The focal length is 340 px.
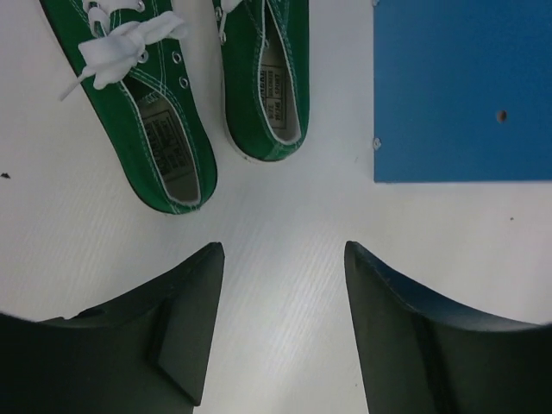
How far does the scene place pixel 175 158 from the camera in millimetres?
232

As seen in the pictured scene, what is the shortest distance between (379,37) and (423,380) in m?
0.301

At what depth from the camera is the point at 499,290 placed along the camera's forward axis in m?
0.355

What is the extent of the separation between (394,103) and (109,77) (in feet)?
0.760

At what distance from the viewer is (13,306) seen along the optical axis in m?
0.249

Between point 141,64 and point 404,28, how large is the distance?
0.751ft

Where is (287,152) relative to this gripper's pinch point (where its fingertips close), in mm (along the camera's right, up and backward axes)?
(4, 57, -83)

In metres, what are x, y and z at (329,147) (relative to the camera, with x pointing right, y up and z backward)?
(0.043, 0.054, -0.299)

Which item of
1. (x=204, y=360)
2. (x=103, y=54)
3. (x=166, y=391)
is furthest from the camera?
(x=103, y=54)

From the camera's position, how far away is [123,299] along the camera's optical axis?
85mm

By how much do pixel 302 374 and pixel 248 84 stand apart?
253mm

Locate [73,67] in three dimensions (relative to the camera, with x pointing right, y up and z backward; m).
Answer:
(-0.138, 0.094, -0.223)

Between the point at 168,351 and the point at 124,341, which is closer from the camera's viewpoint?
the point at 124,341

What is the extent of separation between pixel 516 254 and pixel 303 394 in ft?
0.872

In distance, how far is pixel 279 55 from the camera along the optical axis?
9.21 inches

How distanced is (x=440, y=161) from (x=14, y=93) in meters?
0.355

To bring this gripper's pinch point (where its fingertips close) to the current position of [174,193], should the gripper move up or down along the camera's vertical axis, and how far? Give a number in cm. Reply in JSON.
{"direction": "up", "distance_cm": 2.9}

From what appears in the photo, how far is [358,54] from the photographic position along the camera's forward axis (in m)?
0.299

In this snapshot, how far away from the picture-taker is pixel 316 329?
1.010 ft

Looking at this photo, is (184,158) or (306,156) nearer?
(184,158)

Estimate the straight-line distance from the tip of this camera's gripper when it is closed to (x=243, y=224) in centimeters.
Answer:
14.0

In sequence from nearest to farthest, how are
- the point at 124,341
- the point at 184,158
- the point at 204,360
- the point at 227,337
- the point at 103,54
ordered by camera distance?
the point at 124,341 < the point at 204,360 < the point at 103,54 < the point at 184,158 < the point at 227,337

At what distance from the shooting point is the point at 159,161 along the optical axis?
0.764 ft

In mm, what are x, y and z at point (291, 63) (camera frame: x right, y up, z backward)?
(7, 98, -229)

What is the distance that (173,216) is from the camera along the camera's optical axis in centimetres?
27.2

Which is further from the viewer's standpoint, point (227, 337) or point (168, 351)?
point (227, 337)

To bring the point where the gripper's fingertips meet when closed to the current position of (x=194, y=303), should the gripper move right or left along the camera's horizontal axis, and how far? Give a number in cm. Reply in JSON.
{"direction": "left", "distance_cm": 2.7}
